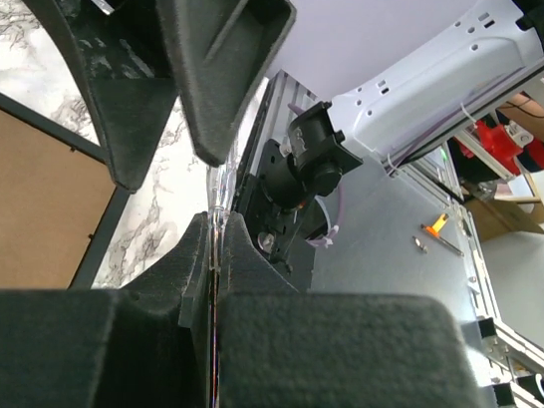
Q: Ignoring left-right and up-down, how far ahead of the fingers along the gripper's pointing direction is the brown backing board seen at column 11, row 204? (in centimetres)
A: 11.2
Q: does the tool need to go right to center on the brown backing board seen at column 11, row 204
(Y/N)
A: N.
